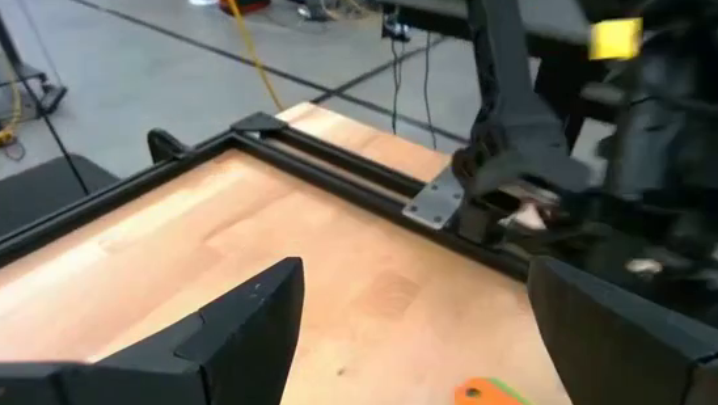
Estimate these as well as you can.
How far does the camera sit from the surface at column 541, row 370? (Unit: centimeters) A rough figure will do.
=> 36
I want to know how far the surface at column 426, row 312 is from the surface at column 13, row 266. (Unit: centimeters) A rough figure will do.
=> 41
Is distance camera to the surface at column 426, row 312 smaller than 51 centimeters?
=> yep
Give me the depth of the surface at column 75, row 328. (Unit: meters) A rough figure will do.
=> 0.38
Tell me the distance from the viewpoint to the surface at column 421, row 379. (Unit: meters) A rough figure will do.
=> 0.35
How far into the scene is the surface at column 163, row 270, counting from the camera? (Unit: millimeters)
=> 435
